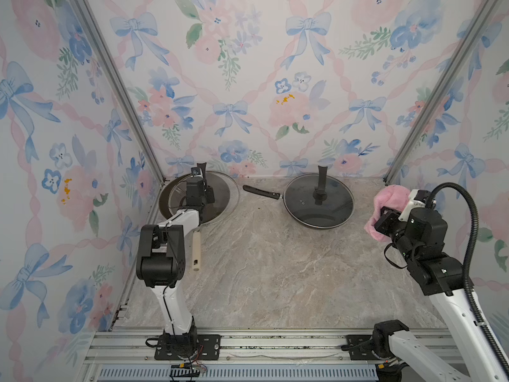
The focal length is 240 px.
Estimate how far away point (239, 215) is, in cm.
109.4
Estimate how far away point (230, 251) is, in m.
0.98
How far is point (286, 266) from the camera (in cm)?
93.8
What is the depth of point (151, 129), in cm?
104.4
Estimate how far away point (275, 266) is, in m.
0.94
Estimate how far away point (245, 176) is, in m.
1.27
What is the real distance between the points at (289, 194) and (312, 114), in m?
0.36
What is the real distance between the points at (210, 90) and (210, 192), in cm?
40.0
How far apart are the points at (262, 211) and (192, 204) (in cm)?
39.0
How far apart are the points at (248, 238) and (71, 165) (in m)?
0.65
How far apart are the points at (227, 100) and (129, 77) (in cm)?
36.2
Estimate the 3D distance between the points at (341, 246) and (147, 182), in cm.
94.3
